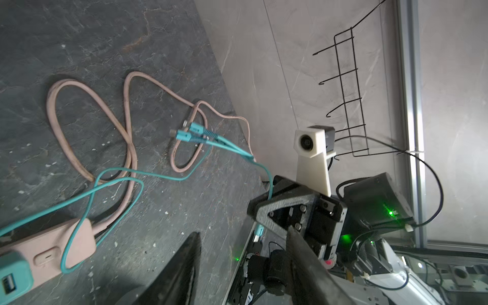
Tell me how the hand must move, in its own frame, to be at the pink power strip.
(A) 20 cm to the right, 7 cm down, 5 cm forward
(B) 20 cm to the left, 7 cm down, 5 cm forward
(C) 20 cm to the right, 7 cm up, 5 cm forward
(D) 20 cm to the left, 7 cm up, 5 cm forward
(B)
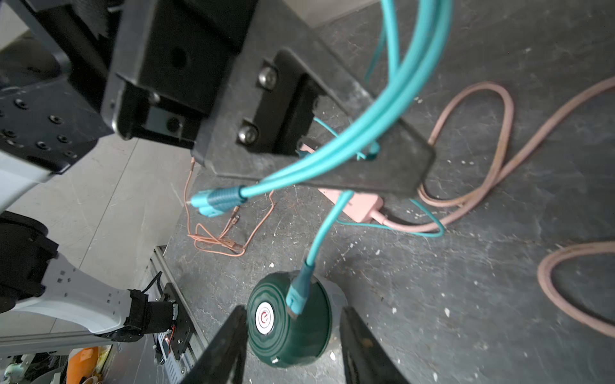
Tell me how the hand must move, in its own frame, to be at the green grinder.
(A) 1 cm to the left, 11 cm up, 6 cm forward
(B) 1 cm to the left, 11 cm down, 6 cm forward
(B)
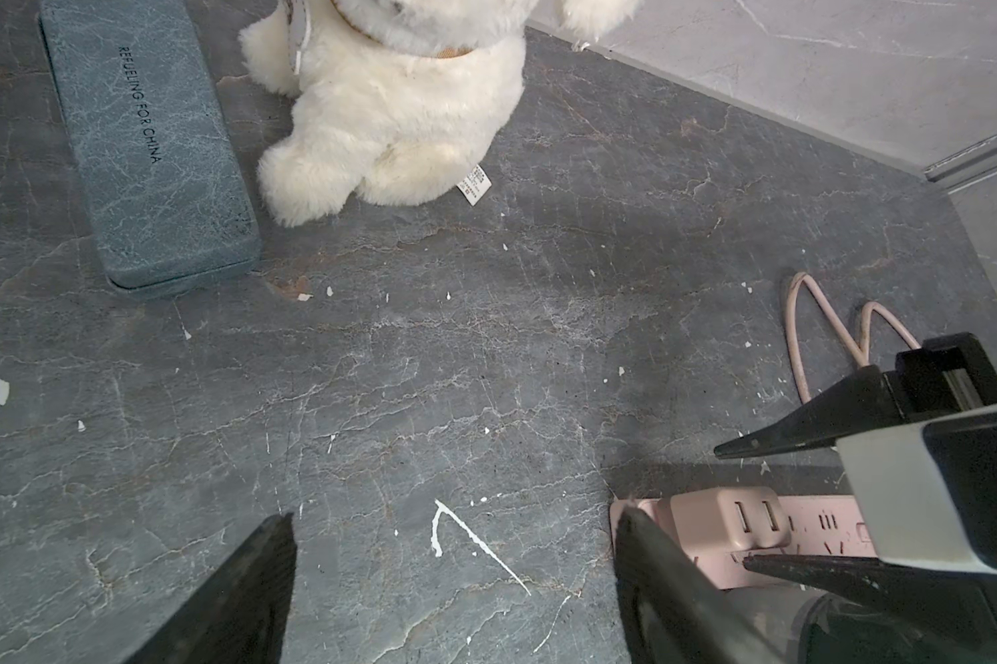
Tell me how the hand must move, in its own frame, to be at the blue-grey case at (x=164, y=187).
(A) 14 cm to the left, 3 cm down, 15 cm forward
(B) 14 cm to the right, 3 cm down, 15 cm forward
(C) 14 cm to the left, 3 cm up, 15 cm forward
(D) 14 cm to the right, 3 cm up, 15 cm forward
(C)
